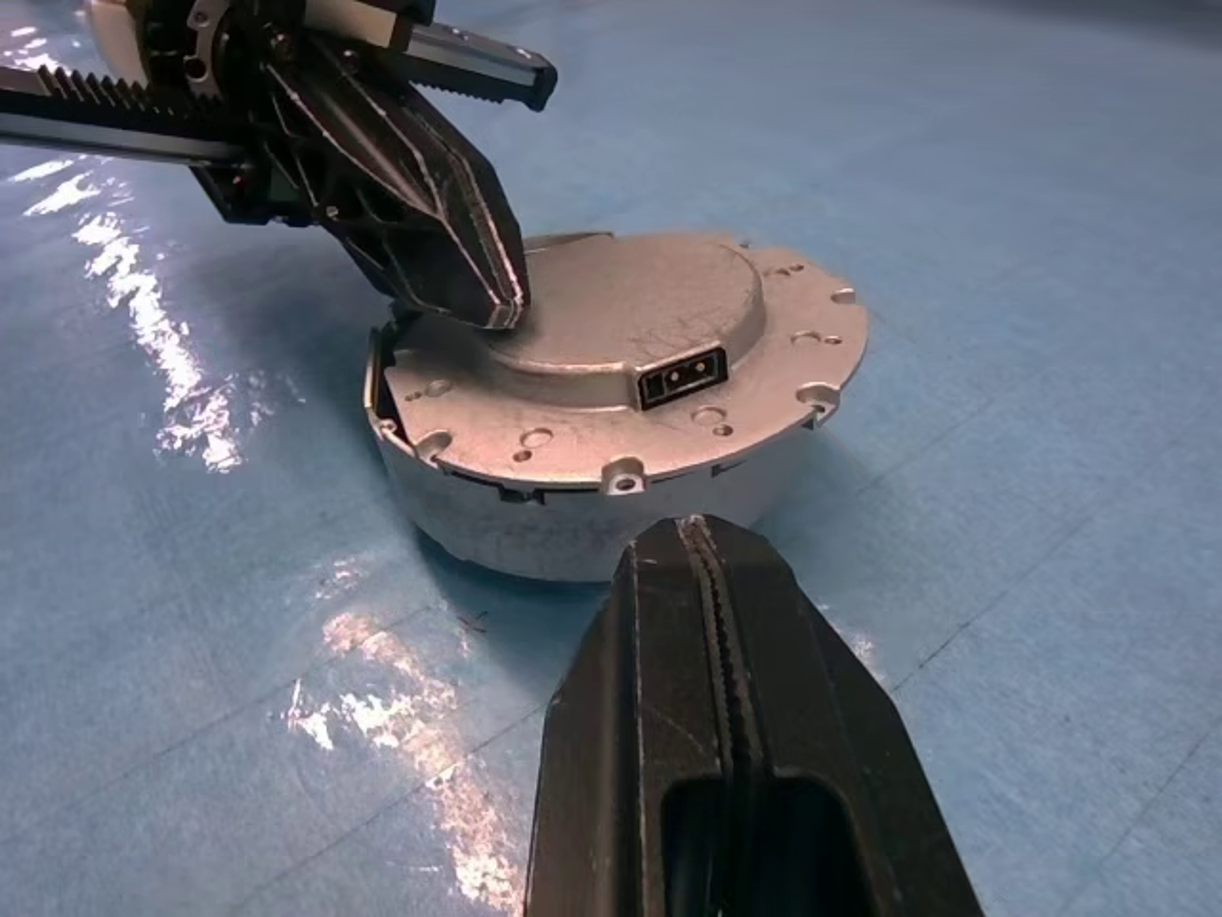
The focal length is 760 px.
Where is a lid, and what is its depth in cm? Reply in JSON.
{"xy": [611, 354], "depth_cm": 13.2}
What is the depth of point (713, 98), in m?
0.379
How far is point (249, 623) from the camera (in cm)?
15.5
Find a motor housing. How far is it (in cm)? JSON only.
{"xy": [573, 507], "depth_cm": 12.0}
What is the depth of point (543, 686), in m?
0.143
